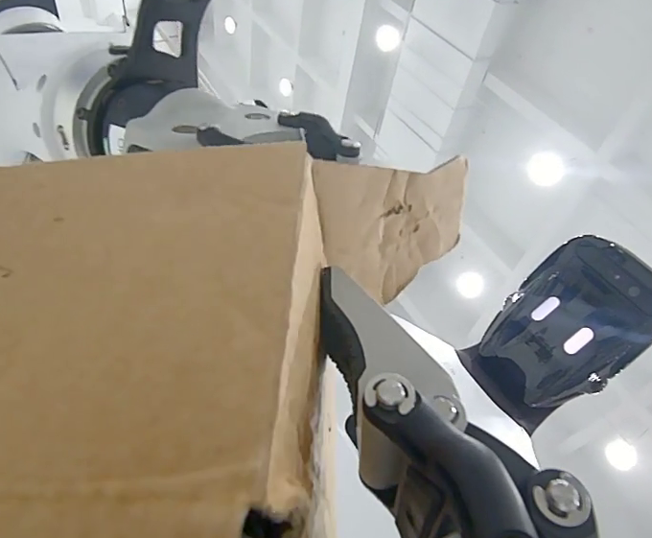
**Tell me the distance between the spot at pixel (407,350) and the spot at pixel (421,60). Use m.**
6.57 meters

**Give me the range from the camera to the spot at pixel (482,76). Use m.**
5.60 meters

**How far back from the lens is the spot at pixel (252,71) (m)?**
8.38 meters

